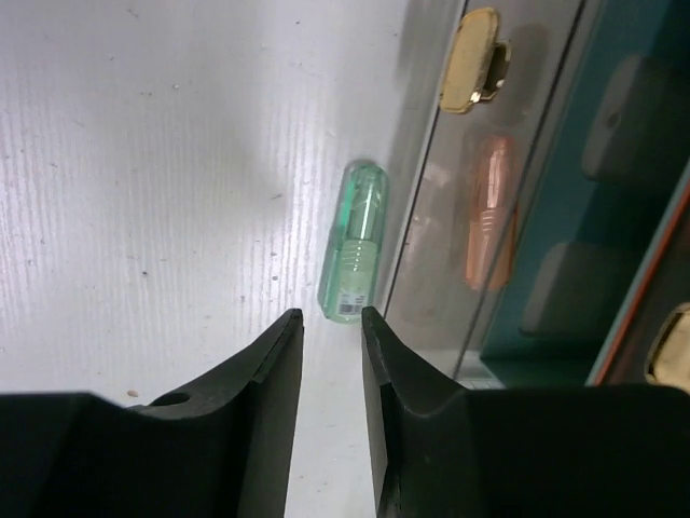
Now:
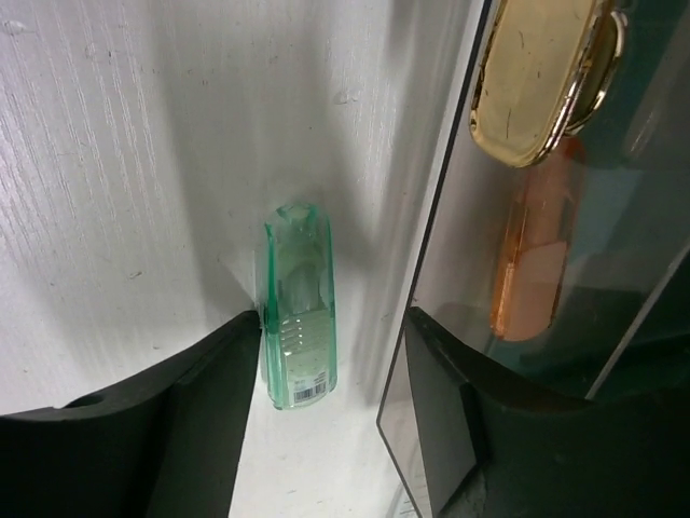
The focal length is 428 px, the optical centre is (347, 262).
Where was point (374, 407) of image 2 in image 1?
hidden
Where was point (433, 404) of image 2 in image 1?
on the gripper
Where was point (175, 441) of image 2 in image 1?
on the gripper
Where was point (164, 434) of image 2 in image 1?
on the gripper
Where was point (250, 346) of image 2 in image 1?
on the gripper
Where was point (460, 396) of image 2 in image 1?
on the gripper
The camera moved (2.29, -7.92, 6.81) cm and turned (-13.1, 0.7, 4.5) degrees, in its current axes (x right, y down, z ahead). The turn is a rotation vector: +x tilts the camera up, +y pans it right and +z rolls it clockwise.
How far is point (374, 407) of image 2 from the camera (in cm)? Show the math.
Same point in image 1: hidden, so can't triangulate
Depth ≈ 20.6 cm
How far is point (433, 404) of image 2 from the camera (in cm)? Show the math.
Same point in image 1: it moves with the camera, so can't triangulate
Depth ≈ 10.1 cm
